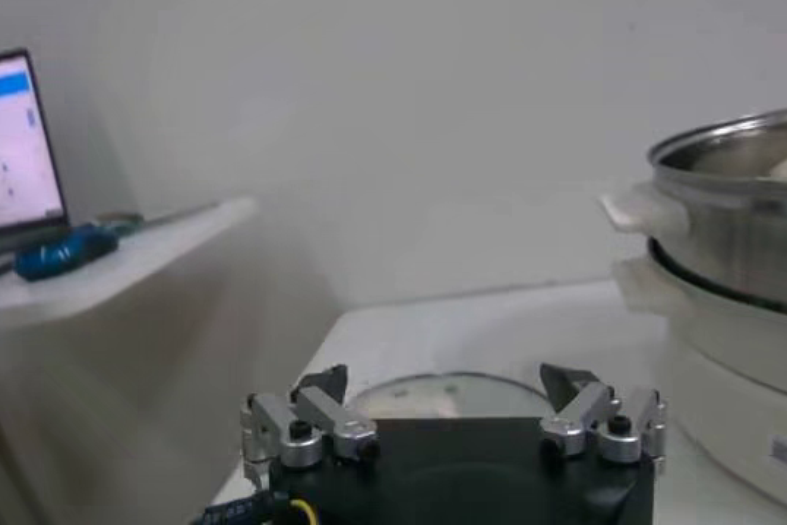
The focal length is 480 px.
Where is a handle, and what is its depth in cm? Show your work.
Location: (641, 209)
Opposite edges: (604, 210), (686, 210)
Size in the image = 686 - 604 = 82 px
Real size ≈ 5.3 cm
Distance = focal length · real size / size in the image = 480 · 5.3 / 82 = 31.0 cm
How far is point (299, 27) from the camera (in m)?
0.635
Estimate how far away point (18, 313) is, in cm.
35.0
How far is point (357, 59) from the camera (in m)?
0.639
